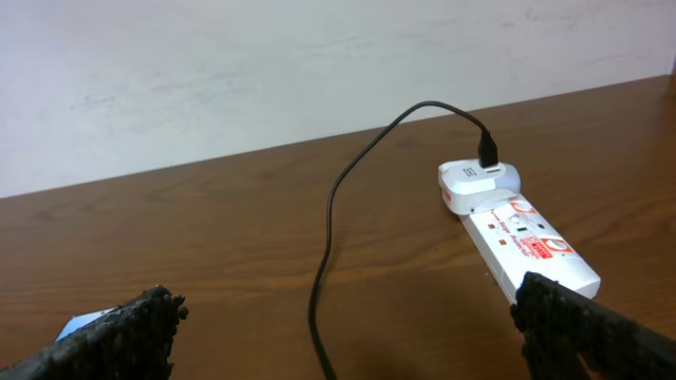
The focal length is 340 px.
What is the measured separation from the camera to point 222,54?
0.549 metres

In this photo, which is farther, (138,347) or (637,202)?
(637,202)

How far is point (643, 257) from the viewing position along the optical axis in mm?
281

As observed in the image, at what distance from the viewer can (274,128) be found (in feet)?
2.019

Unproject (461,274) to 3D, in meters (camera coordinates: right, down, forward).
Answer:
(0.111, 0.076, 0.301)

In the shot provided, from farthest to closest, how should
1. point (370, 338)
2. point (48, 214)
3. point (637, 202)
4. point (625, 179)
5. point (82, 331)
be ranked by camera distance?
1. point (48, 214)
2. point (625, 179)
3. point (637, 202)
4. point (370, 338)
5. point (82, 331)

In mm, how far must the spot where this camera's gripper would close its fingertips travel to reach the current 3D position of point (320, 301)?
222

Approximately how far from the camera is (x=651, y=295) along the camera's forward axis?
9.94 inches

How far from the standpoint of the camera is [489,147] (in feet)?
1.060

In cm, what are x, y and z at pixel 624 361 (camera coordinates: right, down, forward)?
(5.1, 3.1, 6.0)

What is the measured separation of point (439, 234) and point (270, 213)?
21.2 cm

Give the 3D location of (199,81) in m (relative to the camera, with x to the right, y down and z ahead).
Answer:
(-0.226, -0.178, 0.569)

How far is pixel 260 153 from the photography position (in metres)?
0.615

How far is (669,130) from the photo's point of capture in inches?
16.80

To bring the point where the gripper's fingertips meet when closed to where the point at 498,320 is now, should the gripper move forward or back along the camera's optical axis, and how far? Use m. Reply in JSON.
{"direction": "forward", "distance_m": 0.163}

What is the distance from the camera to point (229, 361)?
0.272 meters

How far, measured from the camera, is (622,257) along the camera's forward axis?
28.5cm

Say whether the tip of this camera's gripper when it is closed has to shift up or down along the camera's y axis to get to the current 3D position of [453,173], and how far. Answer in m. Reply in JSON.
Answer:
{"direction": "up", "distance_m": 0.049}

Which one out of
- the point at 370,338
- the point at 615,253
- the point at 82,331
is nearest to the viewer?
the point at 82,331

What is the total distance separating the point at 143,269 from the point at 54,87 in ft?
1.305

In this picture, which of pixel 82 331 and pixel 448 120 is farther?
pixel 448 120

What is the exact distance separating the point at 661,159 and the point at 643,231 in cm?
14.1

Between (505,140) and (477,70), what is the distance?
0.159 m

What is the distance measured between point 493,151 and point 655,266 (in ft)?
0.502

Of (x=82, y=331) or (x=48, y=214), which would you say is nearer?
(x=82, y=331)

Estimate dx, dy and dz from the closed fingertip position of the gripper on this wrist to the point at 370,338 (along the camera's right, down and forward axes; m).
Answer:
(0.028, 0.082, 0.172)

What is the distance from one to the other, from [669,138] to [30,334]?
74.6cm
